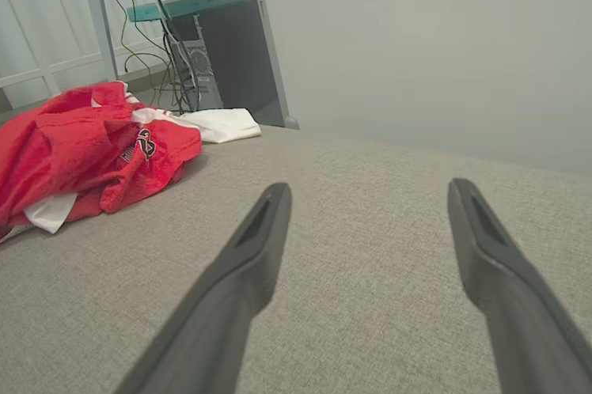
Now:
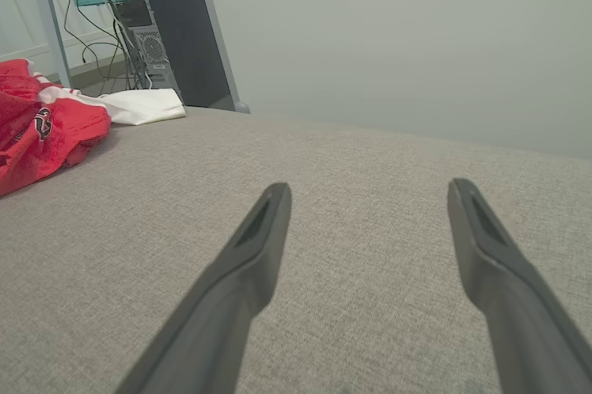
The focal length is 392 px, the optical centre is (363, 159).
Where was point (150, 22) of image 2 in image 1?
[198, 37]
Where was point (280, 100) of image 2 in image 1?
[330, 116]
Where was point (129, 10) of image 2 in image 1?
[178, 26]
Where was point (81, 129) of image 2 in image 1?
[182, 150]
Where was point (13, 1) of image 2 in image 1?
[64, 13]
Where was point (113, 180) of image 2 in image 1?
[219, 197]
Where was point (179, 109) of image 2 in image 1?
[256, 129]
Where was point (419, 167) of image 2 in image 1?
[500, 193]
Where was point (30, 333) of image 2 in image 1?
hidden
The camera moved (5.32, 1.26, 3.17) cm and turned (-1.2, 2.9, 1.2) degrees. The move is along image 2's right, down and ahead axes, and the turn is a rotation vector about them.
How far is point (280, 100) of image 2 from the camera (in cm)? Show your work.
Match in image 1: (330, 116)
Lens distortion: small
Without the rotation = (330, 116) rotated by (1.2, -2.9, -1.2) degrees = (309, 108)
Disparity in x = 309 - 280 = 29 px
Pixels from centre = 309 - 363 = -54 px
Depth = (focal length * move right - pixels from centre * move ahead) / disparity = (392 * 5.32 - (-54) * 3.17) / 29 = (2085.44 - (-171.18)) / 29 = 2256.62 / 29 = 77.8 cm
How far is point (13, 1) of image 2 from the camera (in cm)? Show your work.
Match in image 1: (64, 13)
Lens distortion: too large to triangulate
Depth by eye ≈ 189.7 cm
